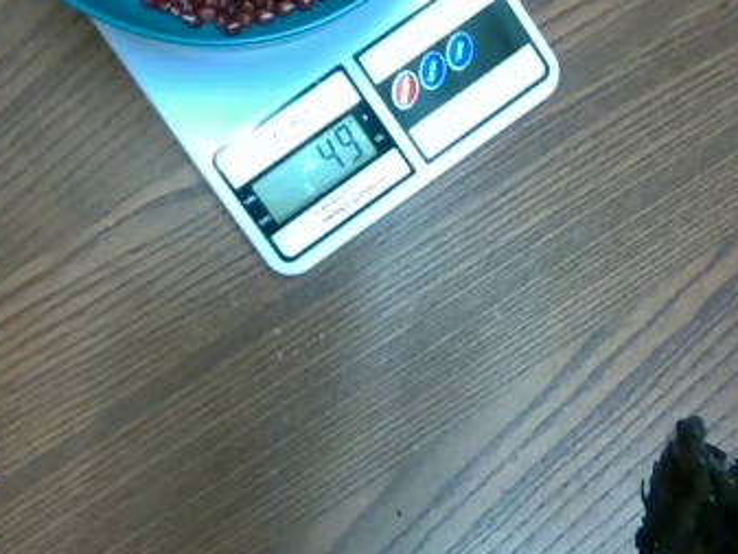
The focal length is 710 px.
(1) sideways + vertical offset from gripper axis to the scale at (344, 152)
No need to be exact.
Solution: The gripper should go 1 cm right and 4 cm down.
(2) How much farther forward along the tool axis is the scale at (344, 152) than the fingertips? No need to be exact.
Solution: 21 cm along the approach axis.
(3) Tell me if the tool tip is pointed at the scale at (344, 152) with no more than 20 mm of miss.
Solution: No
